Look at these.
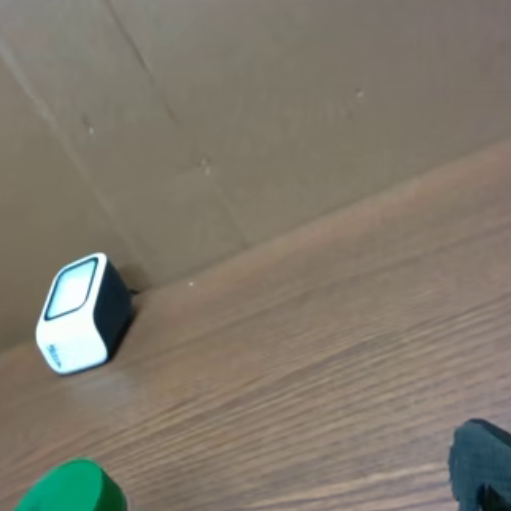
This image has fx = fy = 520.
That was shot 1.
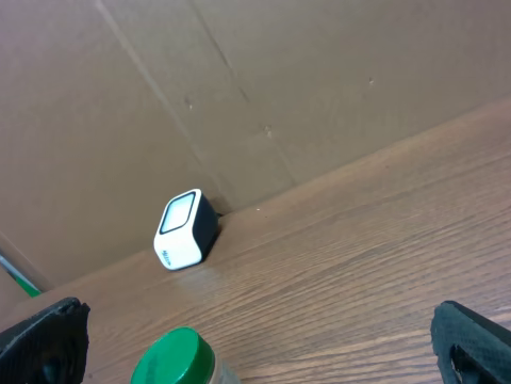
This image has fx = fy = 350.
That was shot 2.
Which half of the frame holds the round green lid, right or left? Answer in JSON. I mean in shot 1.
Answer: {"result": "left"}
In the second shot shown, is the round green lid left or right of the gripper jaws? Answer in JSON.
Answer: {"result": "left"}
